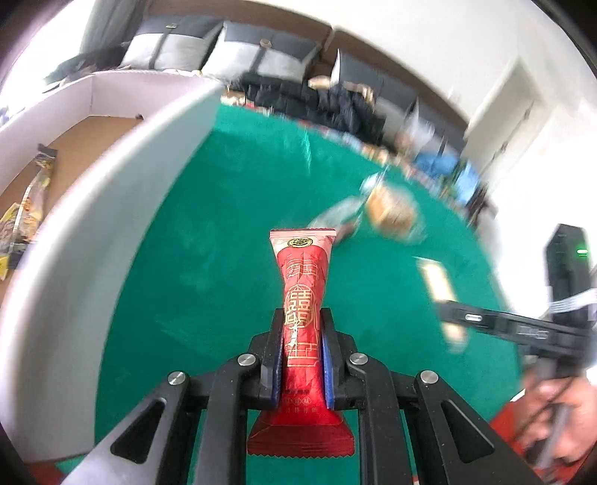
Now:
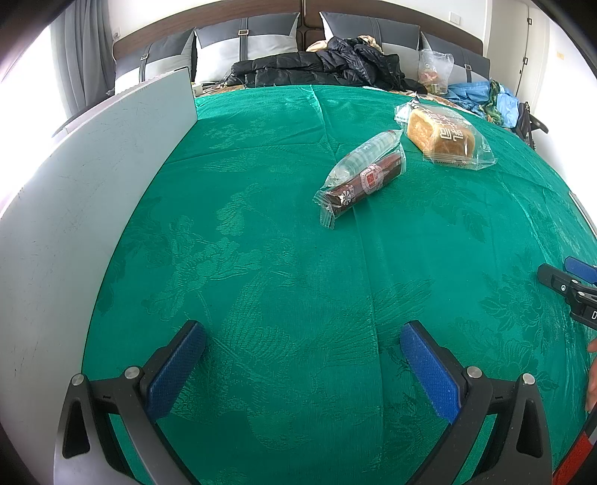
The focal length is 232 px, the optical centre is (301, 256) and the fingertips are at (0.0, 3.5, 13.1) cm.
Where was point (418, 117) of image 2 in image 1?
[377, 196]
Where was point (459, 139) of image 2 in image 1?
[400, 222]
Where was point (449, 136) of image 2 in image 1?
[394, 218]
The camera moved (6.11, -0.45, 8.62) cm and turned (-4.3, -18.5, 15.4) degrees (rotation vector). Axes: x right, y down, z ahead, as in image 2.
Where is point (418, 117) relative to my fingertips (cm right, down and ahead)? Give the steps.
In image 1: (377, 196)
Lens distortion: too large to triangulate
Depth: about 21.9 cm
Right of the camera: about 14.3 cm
Down from the camera: about -17.0 cm
From the fingertips = (right, down, depth) - fingertips = (14.3, -17.0, 21.9) - (0.0, 3.5, 13.1) = (14.3, -20.5, 8.8) cm
Would closing now pinch that exact spot? no
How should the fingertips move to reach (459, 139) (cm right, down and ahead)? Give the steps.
In image 1: (400, 222)
Lens distortion: too large to triangulate
Depth: about 18.8 cm
Right of the camera: about 17.7 cm
Down from the camera: about -13.1 cm
From the fingertips = (right, down, depth) - fingertips = (17.7, -13.1, 18.8) - (0.0, 3.5, 13.1) = (17.7, -16.6, 5.7) cm
Would closing now pinch that exact spot? no
